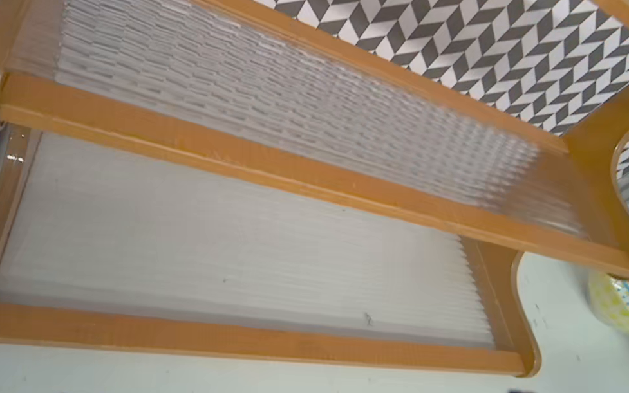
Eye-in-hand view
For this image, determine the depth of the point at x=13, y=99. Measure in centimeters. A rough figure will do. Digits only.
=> 16
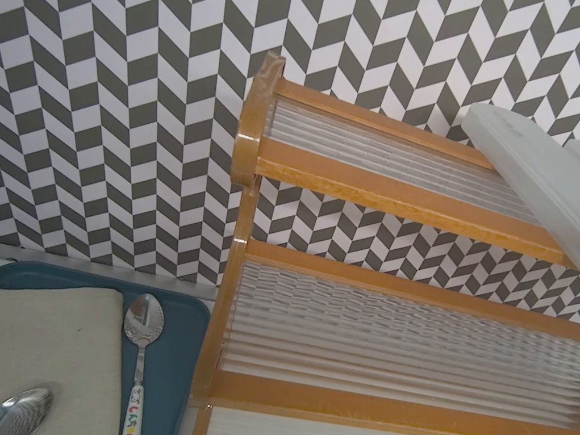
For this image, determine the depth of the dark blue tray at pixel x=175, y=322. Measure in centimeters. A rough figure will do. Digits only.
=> 45
